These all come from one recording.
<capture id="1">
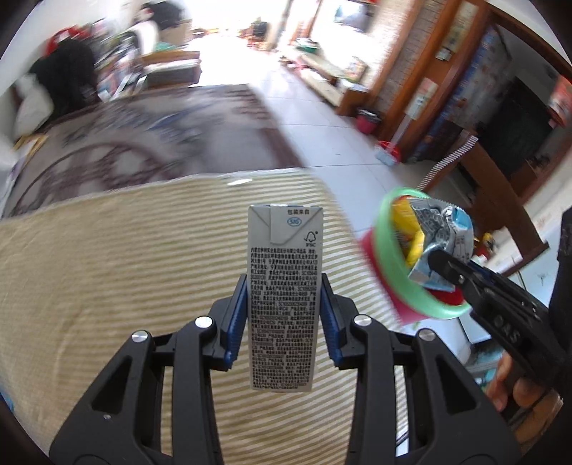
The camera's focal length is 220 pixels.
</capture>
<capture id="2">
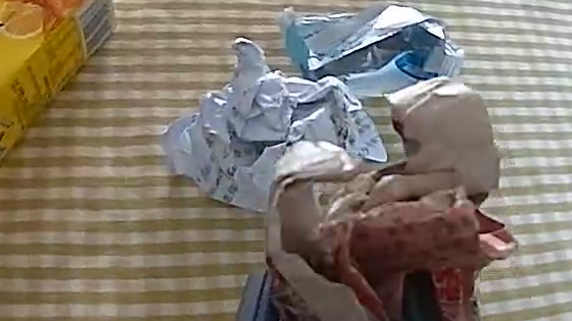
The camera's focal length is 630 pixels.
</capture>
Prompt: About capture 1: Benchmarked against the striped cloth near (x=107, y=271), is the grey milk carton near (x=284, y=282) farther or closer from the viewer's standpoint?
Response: closer

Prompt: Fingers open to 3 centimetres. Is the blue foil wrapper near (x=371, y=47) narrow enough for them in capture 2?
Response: nope

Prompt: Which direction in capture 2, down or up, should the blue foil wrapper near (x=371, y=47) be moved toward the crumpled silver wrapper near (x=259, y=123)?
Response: down

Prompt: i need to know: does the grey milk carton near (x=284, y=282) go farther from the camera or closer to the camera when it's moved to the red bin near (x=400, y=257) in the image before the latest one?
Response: farther

